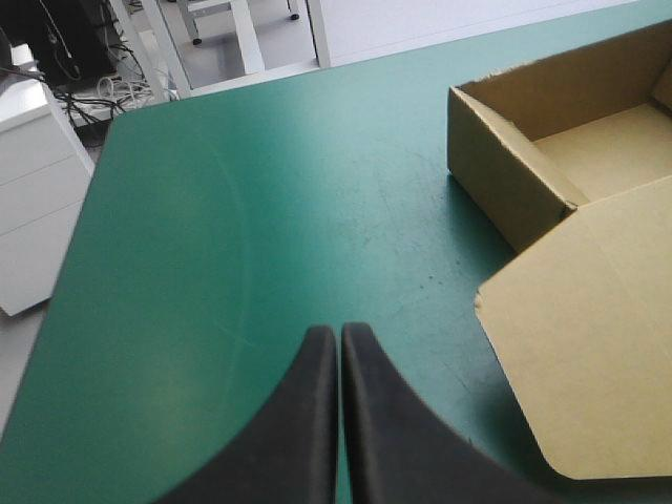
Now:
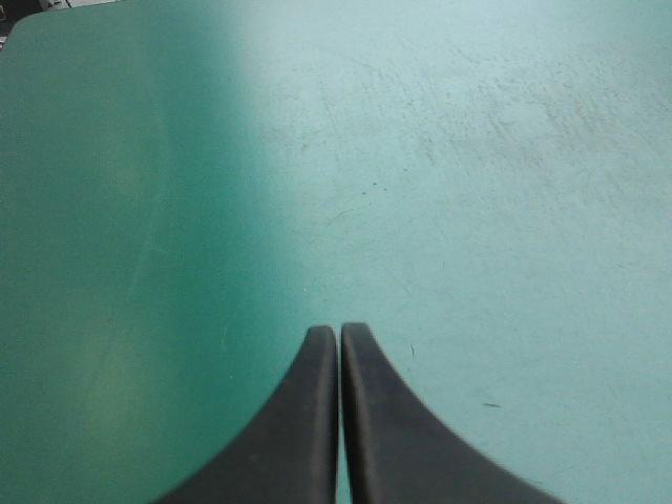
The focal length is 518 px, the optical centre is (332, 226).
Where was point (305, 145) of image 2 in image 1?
[366, 238]
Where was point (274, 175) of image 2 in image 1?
[341, 269]
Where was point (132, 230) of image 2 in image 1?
[226, 324]
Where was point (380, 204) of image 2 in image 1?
[436, 297]
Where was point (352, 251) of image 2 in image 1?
[413, 345]
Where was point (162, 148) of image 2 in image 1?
[244, 244]
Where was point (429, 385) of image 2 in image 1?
hidden
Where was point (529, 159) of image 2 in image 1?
hidden
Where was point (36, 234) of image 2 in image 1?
[148, 328]
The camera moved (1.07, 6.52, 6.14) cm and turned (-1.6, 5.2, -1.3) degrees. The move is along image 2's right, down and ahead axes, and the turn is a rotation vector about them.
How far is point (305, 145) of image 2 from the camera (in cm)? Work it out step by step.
In image 1: (366, 238)
Lens distortion: small
Without the rotation = (366, 238) rotated by (1.6, -5.2, 1.3) degrees = (319, 224)
Disparity in y = 224 − 145 = 79 px
Pixels from centre = 224 − 226 = -2 px
Depth = (focal length × move down − pixels from centre × move ahead) / disparity = (518 × 6.52 − (-2) × 6.14) / 79 = (3377.36 − (-12.28)) / 79 = 3389.64 / 79 = 42.9 cm
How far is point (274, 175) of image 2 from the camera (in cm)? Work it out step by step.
In image 1: (341, 269)
Lens distortion: small
Without the rotation = (341, 269) rotated by (1.6, -5.2, 1.3) degrees = (293, 254)
Disparity in y = 254 − 175 = 79 px
Pixels from centre = 254 − 226 = 28 px
Depth = (focal length × move down − pixels from centre × move ahead) / disparity = (518 × 6.52 − 28 × 6.14) / 79 = (3377.36 − 171.92) / 79 = 3205.44 / 79 = 40.6 cm
